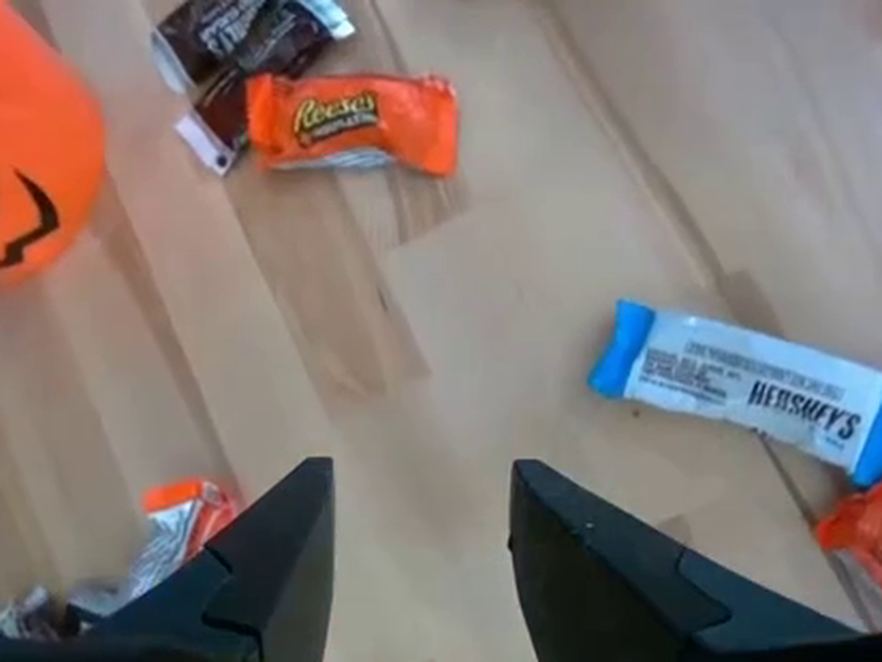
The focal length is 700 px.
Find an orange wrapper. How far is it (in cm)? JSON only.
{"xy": [359, 120], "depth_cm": 25.1}
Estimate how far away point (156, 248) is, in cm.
28.8
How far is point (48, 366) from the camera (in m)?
0.298
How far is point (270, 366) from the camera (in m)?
0.271
